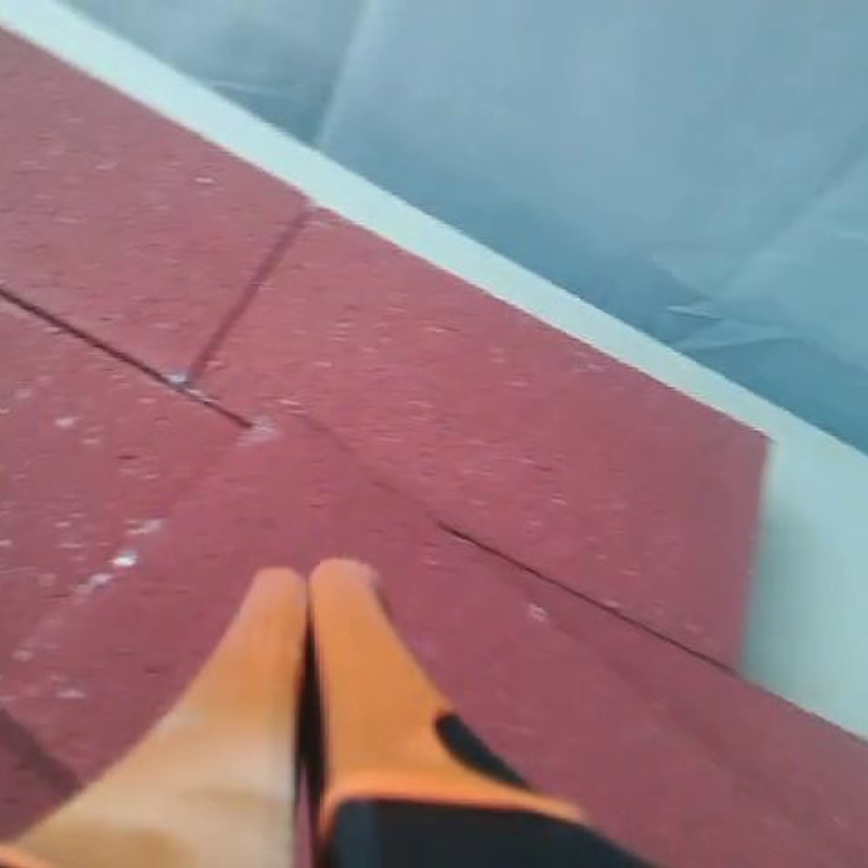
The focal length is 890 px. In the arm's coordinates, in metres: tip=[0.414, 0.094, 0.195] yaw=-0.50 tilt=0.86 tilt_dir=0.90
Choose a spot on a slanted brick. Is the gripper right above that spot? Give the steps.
Slanted brick: at (192, 541)
Spot straight below the gripper: (188, 766)
Error right in the picture ≈ -0.008 m
Error up in the picture ≈ 0.054 m
Picture right, in the arm's axes = (cos(yaw), sin(yaw)) = (cos(-0.50), sin(-0.50)) = (0.878, -0.479)
Picture up, in the arm's axes = (-sin(yaw), cos(yaw)) = (0.479, 0.878)
Move = error right × picture right + error up × picture up = -0.008 × (0.878, -0.479) + 0.054 × (0.479, 0.878) = (0.019, 0.051) m
Target = tip + move = (0.414, 0.094) + (0.019, 0.051) = (0.433, 0.145) m
Distance to move = √(0.019² + 0.051²) = 0.054 m
Lined up (within 0.02 m)? 0.054 ≥ 0.02, so no
